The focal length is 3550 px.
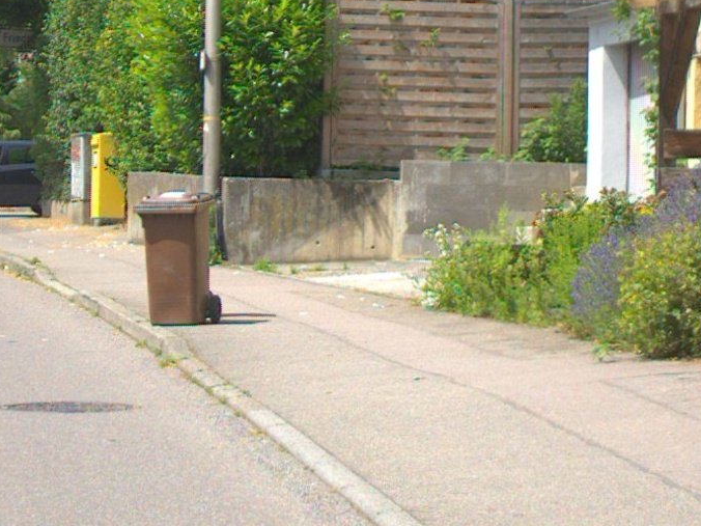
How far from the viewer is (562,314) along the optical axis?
24271mm

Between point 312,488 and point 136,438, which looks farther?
point 136,438

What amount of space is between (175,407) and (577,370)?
219 centimetres

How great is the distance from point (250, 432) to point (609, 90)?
1963 centimetres

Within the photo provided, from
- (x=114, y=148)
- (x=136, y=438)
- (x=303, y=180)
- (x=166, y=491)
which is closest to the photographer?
(x=166, y=491)

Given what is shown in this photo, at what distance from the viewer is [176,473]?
15.7 meters

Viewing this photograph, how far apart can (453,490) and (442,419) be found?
114 inches

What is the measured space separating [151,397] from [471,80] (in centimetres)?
1726

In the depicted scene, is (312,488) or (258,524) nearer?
(258,524)

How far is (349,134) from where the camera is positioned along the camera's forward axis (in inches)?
1466

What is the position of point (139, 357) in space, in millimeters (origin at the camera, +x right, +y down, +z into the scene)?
(-1396, 622, 23486)

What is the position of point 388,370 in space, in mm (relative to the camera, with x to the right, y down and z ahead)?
(217, 617, 20546)

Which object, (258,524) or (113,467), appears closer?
(258,524)

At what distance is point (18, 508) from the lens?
14.2 metres

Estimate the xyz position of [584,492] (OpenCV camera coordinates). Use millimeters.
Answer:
(912, 890, 14036)

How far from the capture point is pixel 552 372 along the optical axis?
19.6 metres

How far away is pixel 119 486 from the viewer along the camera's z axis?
15.3 meters

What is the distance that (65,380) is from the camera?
21.7 m

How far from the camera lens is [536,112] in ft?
122

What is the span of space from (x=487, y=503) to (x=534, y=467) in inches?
39.1

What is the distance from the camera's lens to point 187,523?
45.7 ft

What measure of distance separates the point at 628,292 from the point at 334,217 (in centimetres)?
1573

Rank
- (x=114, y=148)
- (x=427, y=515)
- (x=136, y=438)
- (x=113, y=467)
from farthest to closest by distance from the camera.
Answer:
(x=114, y=148) > (x=136, y=438) > (x=113, y=467) > (x=427, y=515)
